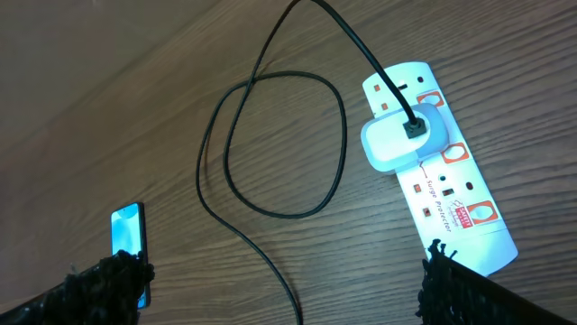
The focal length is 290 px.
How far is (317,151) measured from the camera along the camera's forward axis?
34.8 centimetres

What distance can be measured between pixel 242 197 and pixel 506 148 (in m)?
0.291

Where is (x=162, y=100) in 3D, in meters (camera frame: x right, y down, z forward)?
(-0.214, -0.104, 0.506)

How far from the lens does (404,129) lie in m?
0.249

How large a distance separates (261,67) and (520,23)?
29.1 centimetres

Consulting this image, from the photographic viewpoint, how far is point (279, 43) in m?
0.405

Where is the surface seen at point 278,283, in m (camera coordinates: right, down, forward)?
(-0.009, 0.143, 0.343)

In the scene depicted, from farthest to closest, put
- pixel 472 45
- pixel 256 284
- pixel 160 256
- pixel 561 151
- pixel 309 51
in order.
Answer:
pixel 160 256 > pixel 309 51 > pixel 256 284 > pixel 472 45 > pixel 561 151

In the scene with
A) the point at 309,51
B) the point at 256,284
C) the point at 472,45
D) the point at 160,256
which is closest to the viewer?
the point at 472,45

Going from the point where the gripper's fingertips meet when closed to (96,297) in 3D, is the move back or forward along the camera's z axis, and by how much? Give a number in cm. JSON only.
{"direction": "back", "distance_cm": 2.3}

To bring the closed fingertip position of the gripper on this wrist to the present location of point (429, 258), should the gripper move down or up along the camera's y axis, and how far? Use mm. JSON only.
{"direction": "down", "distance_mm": 52}

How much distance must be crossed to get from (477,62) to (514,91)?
4.4 centimetres

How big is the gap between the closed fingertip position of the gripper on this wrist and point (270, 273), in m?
0.275

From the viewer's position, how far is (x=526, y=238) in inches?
9.56

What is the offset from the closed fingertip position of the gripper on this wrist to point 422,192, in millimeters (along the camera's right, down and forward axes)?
(123, -6, 168)

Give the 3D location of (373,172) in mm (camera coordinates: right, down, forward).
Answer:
(94, 13, 313)

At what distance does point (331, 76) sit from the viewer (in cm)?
35.8

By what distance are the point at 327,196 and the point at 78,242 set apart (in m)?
0.507

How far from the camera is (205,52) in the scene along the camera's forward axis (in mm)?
475

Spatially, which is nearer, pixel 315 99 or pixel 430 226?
pixel 430 226

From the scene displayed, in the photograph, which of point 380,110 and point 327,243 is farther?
point 327,243

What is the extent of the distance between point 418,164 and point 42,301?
0.271 metres

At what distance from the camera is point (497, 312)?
65 millimetres

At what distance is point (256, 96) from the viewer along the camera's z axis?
16.06 inches

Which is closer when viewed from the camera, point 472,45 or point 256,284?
point 472,45

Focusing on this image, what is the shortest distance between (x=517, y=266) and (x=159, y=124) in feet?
1.662

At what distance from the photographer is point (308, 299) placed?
322mm
